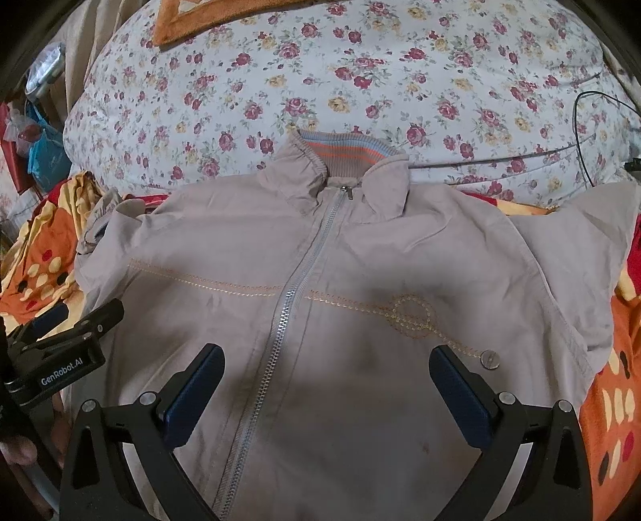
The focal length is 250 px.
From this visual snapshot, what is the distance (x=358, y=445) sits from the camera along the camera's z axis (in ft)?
0.360

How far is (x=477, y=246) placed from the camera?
19.2 cm

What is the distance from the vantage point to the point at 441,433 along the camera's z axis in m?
0.106

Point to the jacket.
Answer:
(360, 249)

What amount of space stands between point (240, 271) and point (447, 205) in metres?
0.208

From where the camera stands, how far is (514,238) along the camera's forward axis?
17.2 cm

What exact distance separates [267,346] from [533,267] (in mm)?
215

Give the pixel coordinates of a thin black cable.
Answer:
(575,120)

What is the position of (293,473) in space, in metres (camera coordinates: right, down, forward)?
(-0.017, 0.105, 0.098)

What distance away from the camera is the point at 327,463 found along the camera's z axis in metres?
0.102

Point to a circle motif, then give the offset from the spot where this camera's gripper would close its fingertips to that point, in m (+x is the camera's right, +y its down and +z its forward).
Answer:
[412, 313], offset (0.060, -0.009, 0.034)

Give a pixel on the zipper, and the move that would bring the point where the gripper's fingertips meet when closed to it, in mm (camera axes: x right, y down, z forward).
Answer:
(289, 304), offset (-27, -15, 47)

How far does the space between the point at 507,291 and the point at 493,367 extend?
6.7 centimetres

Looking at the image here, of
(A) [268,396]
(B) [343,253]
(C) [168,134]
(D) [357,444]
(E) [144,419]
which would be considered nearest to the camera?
(E) [144,419]

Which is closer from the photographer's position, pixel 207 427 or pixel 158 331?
pixel 207 427

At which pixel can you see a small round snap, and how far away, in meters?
(490, 358), 0.132 meters

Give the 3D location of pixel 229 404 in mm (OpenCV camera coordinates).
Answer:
(-58, 80, 127)

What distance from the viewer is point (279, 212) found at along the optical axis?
257 mm

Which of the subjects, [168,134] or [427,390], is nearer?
[427,390]

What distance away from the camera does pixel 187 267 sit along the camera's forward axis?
20.9 cm

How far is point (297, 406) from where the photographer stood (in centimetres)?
12.8

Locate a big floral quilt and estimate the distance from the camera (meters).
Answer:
[360, 80], 0.247 meters

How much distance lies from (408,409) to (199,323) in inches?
6.31
